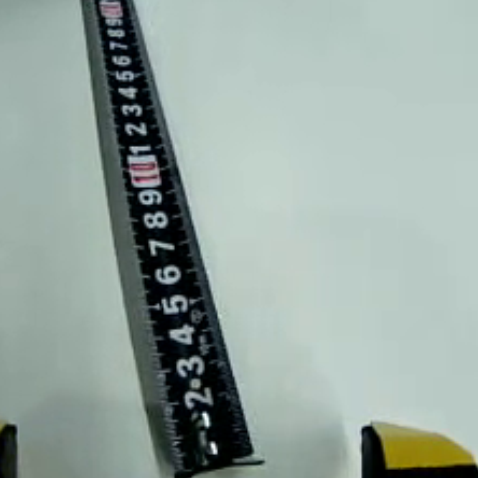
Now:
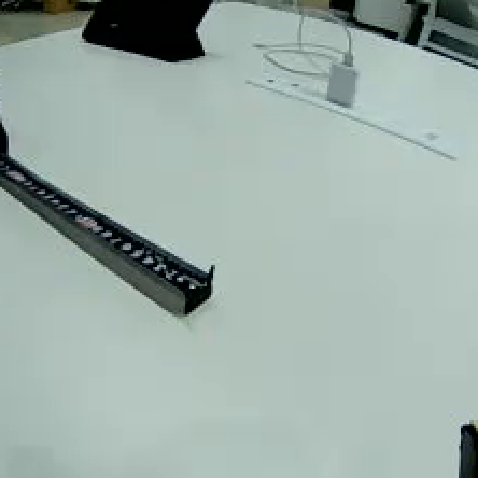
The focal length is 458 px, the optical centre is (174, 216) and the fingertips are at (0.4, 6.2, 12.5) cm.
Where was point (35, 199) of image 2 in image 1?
[102, 42]
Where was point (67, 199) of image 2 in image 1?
[144, 58]
